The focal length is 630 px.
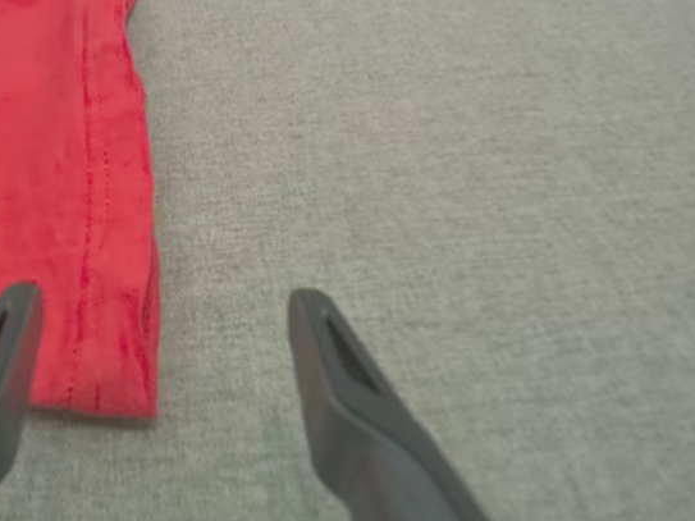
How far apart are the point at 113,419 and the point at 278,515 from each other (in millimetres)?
38

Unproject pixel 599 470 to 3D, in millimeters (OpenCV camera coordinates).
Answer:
(46, 40, 133)

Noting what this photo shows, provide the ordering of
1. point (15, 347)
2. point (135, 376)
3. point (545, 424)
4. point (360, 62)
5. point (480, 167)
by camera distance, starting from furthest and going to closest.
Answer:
point (360, 62) → point (480, 167) → point (545, 424) → point (135, 376) → point (15, 347)

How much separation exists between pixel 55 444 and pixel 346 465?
2.52 inches

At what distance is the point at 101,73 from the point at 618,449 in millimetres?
150

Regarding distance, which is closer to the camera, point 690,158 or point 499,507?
point 499,507

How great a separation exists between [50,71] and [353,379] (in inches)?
5.91

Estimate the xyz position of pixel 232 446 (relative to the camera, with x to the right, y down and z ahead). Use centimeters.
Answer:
(-2.2, 3.7, 12.2)

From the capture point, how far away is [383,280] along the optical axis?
15.6 centimetres

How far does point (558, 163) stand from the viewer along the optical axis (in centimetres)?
19.3

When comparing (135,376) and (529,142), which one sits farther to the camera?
(529,142)

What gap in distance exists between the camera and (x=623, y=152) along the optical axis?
0.200 m

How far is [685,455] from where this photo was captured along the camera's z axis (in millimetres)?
138

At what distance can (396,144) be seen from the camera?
190 mm

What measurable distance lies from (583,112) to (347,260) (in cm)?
9.7

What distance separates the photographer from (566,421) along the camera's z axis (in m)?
0.139

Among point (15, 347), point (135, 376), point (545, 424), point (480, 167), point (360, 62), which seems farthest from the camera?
point (360, 62)

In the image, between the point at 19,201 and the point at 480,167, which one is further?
the point at 480,167

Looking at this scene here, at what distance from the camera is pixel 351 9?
0.800ft

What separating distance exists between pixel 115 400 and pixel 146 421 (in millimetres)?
12

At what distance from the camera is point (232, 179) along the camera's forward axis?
0.171m

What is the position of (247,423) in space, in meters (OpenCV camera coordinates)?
(-0.020, 0.033, 0.126)

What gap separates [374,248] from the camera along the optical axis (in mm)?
162
